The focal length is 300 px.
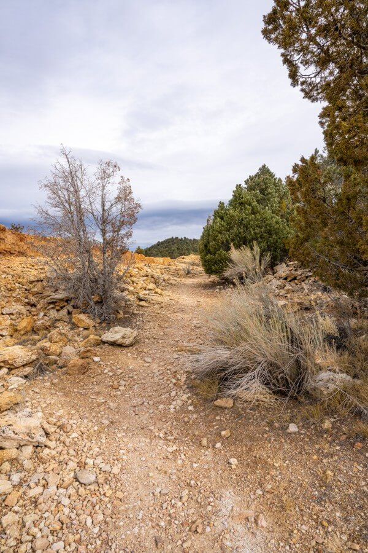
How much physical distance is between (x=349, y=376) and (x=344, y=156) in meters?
2.32

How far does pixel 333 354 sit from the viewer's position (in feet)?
9.48

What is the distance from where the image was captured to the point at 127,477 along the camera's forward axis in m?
2.39

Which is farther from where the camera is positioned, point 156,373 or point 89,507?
point 156,373

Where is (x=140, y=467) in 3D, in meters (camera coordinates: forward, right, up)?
(2.49, -0.36, -1.59)

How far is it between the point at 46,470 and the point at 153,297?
16.2 ft

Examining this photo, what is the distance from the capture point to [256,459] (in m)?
2.42

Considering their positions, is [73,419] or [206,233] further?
[206,233]

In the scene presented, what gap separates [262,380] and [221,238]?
6532 millimetres

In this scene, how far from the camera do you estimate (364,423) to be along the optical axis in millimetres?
2469

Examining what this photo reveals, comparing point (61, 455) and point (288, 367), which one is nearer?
point (61, 455)

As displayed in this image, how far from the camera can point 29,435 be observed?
2.60 meters

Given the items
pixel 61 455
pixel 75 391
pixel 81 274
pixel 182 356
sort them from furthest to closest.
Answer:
1. pixel 81 274
2. pixel 182 356
3. pixel 75 391
4. pixel 61 455

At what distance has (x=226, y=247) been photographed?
942 centimetres

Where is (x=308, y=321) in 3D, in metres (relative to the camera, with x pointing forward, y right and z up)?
(3.53, 1.47, -0.53)

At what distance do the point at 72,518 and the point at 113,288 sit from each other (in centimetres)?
414

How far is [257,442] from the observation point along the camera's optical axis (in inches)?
101

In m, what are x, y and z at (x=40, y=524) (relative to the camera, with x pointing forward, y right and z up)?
(1.98, -0.94, -1.63)

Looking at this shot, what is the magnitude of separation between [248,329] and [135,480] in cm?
181

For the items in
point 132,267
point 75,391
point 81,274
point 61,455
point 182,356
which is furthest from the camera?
point 132,267

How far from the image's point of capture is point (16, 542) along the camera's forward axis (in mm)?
1862

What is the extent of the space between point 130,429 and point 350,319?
2925 mm

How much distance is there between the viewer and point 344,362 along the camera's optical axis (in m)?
2.97
